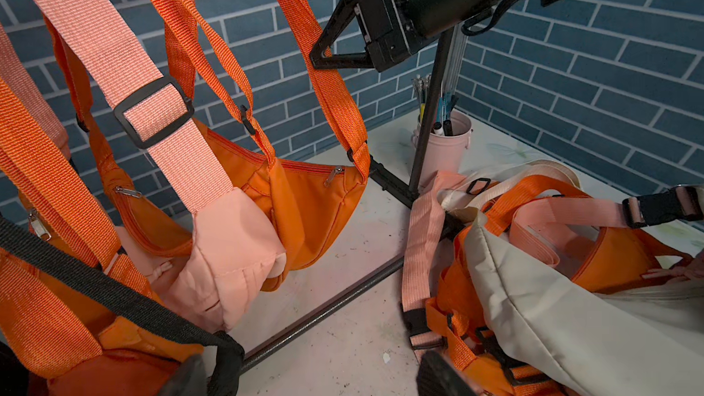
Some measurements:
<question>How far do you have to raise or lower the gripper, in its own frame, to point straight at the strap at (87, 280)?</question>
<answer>It's 5.0 cm down.</answer>
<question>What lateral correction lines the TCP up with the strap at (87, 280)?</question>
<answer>Should be 13.9 cm to the left.</answer>
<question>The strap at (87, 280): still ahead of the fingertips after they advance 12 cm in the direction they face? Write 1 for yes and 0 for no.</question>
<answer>0</answer>
